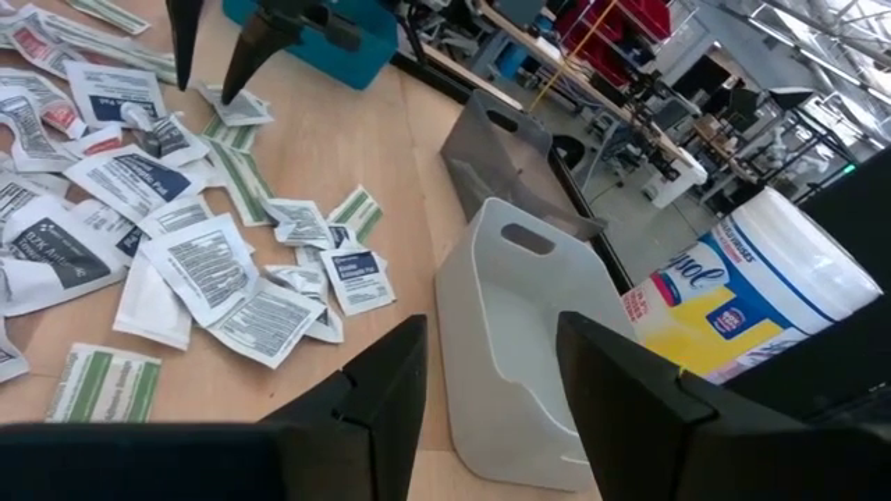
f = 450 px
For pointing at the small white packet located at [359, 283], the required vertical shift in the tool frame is down.
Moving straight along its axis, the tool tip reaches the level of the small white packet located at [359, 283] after 19.7 cm.
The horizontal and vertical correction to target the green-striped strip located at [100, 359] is 16.4 cm to the left and 5.7 cm down.
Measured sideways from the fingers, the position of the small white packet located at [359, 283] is 7.4 cm to the left.
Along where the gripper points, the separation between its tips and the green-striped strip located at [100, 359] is 7.2 cm.
